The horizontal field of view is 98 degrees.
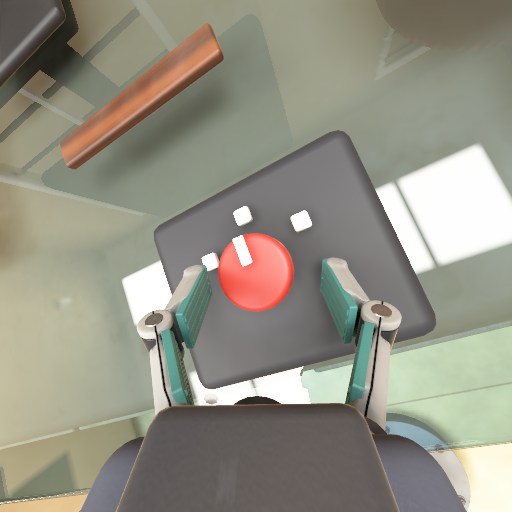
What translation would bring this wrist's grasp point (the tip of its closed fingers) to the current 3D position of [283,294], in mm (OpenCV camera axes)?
(10, 4, -8)

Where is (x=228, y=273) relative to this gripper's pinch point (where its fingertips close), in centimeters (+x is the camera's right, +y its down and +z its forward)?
(-2.3, -0.7, 0.1)

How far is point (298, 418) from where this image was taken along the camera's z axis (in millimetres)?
30

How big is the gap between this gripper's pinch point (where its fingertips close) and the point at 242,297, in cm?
1.6

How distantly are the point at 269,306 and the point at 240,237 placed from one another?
0.145ft

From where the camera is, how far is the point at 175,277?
0.603 feet

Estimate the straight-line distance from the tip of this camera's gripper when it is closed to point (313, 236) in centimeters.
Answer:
4.9

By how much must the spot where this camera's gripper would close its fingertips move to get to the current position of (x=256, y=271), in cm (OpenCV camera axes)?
(-0.5, -0.9, -0.4)

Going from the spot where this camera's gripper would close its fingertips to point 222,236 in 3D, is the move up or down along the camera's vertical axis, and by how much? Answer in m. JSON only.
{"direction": "up", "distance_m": 0.033}

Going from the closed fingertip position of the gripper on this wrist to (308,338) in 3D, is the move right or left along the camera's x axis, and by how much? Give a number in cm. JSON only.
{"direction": "right", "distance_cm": 3.0}

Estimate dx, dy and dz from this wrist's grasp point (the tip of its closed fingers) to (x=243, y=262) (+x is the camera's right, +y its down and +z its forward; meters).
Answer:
(-0.013, -0.014, -0.005)

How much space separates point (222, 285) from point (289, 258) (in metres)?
0.045

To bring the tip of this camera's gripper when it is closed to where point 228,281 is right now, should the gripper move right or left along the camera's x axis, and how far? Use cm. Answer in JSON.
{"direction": "left", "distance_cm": 2.3}

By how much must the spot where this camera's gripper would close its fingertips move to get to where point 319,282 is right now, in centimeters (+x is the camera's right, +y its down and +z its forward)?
(3.7, 0.0, 1.3)

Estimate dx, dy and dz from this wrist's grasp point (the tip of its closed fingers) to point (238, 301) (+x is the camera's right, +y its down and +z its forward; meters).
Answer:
(-0.016, 0.010, -0.001)

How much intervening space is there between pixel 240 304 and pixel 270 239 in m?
0.043

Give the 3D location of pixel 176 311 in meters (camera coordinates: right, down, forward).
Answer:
(-0.039, 0.027, 0.108)

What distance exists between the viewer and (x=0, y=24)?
11.81 inches

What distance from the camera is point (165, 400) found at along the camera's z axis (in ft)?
0.236

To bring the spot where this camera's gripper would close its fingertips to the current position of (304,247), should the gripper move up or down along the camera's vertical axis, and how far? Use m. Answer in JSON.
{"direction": "up", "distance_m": 0.024}
